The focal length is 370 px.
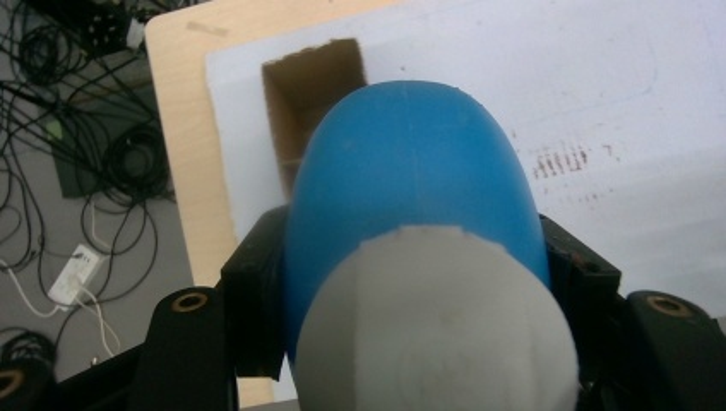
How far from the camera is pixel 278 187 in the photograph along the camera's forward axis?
52.5 centimetres

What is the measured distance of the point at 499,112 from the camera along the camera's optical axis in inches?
19.67

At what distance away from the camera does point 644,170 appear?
1.583 ft

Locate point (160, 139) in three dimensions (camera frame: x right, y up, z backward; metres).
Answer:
(-0.659, 0.216, -1.200)

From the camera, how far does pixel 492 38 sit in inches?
19.80

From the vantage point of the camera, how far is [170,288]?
1228 mm

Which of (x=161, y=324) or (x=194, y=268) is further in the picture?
(x=194, y=268)

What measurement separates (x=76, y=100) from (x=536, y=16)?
1.401m

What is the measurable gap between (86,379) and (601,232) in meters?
0.555

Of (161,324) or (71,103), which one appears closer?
(161,324)

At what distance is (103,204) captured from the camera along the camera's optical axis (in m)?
1.250

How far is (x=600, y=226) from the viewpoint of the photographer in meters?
0.485

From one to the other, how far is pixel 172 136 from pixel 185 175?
0.064m

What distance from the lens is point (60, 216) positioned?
1.263m

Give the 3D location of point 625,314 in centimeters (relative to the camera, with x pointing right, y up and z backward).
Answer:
(4.9, -2.0, -6.8)

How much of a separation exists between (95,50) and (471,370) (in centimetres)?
157.8

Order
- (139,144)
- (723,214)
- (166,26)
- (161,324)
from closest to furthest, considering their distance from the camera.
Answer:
(161,324) < (723,214) < (166,26) < (139,144)

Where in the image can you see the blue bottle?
[411, 187]
